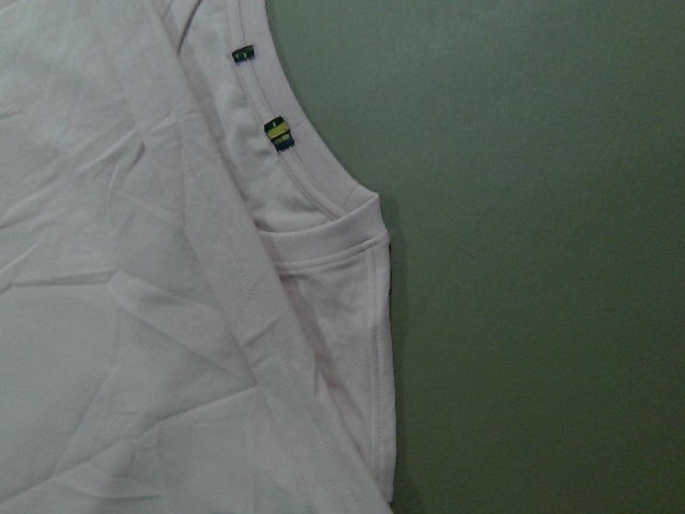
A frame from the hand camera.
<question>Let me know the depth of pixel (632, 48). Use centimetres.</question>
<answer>22.9 cm</answer>
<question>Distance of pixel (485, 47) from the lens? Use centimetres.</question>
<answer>24.4 cm</answer>
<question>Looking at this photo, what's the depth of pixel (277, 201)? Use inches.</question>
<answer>10.4 in</answer>
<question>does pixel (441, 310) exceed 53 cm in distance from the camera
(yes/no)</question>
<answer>No</answer>
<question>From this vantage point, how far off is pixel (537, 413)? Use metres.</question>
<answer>0.232 m</answer>
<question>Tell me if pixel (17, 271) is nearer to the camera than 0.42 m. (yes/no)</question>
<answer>Yes</answer>
